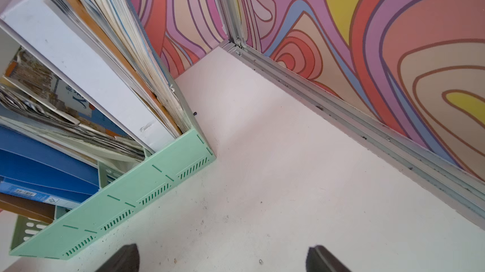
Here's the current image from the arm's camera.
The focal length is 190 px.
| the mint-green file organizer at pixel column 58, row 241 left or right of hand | left |
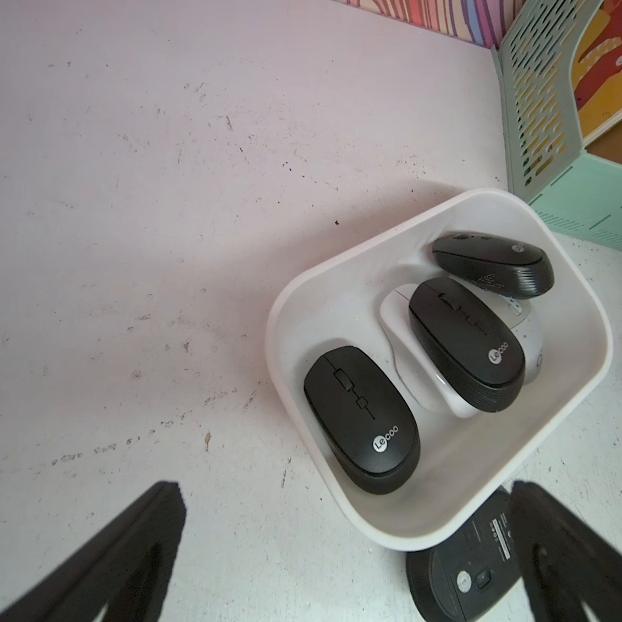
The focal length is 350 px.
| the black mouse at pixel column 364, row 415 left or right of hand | right |
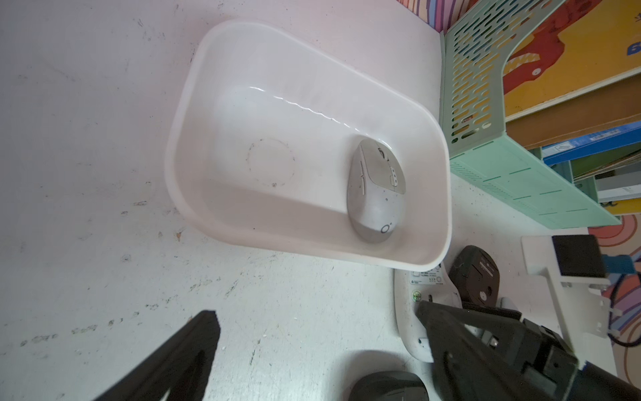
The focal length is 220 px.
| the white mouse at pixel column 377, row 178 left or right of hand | right |
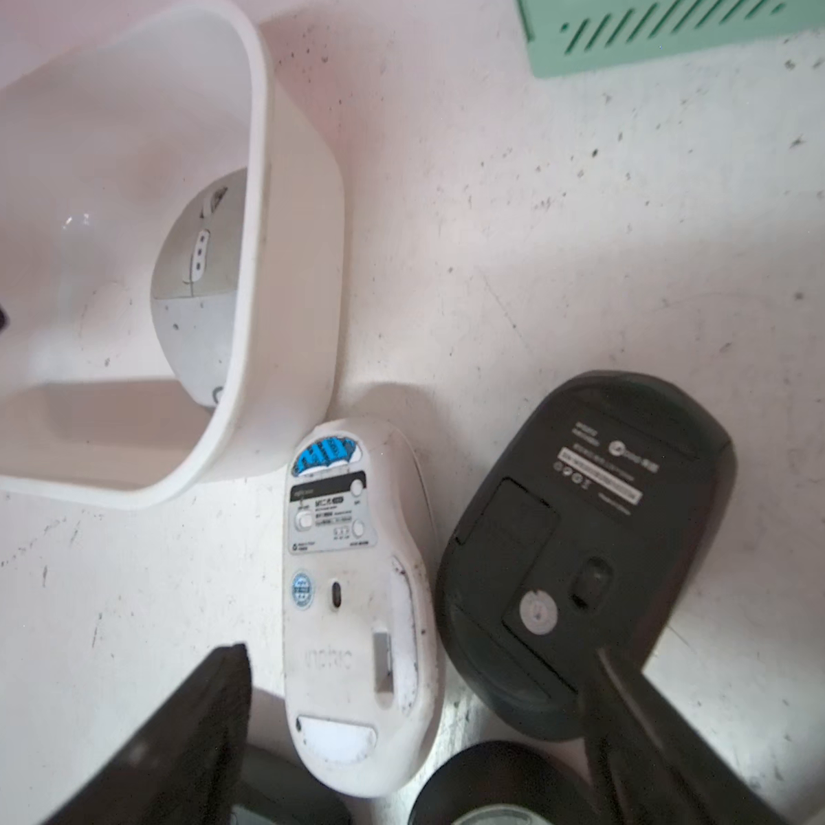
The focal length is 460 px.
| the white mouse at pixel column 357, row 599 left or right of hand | left |
